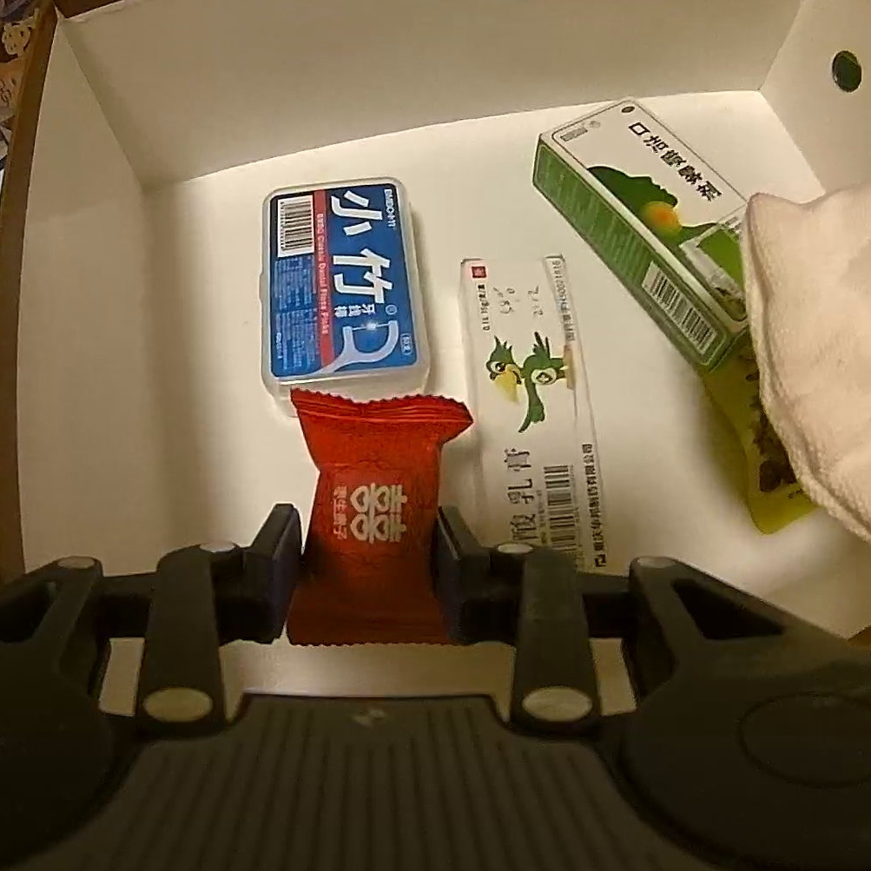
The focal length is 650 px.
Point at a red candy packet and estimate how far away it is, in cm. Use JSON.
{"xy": [363, 585], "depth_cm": 13.7}
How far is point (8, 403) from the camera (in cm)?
12.5
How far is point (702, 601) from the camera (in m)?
0.08
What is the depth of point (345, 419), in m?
0.15
